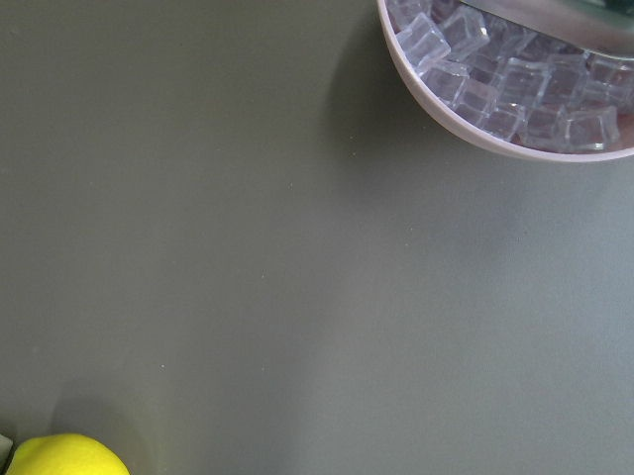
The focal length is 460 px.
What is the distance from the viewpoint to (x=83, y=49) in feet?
1.080

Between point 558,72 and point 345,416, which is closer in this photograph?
point 558,72

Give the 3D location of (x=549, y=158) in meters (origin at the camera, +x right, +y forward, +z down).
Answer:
(0.115, 0.228, -0.039)

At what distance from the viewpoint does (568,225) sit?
0.315 meters

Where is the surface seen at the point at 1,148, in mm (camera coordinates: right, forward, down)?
(-229, 329, -63)

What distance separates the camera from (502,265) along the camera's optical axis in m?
0.316

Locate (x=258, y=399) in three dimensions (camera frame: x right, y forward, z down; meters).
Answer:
(-0.042, 0.319, 0.114)

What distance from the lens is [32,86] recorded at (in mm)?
330

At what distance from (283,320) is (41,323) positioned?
0.569 feet

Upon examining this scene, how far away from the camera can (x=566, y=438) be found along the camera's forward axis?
1.020 ft

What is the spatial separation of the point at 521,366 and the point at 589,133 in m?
0.159

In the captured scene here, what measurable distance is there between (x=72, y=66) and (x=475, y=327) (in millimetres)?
340

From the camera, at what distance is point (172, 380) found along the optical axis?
322mm

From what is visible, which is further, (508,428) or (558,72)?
(508,428)

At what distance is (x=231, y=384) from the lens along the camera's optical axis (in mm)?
320

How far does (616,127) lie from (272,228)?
0.215 metres

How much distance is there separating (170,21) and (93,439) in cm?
29.6

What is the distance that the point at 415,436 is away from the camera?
31.5cm

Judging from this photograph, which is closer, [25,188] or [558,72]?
[558,72]

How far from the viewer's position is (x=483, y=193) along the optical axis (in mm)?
317

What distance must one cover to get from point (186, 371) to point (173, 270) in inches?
2.81
